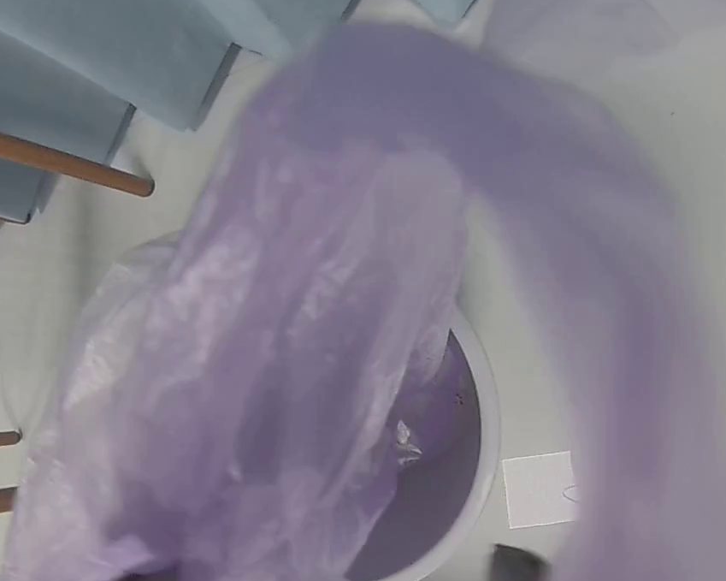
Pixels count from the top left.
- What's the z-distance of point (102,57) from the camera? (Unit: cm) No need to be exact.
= 39
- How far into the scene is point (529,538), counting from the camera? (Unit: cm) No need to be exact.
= 41
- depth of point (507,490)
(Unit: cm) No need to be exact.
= 42
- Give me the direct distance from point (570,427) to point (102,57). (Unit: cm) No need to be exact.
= 61
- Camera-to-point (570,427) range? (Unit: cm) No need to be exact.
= 41
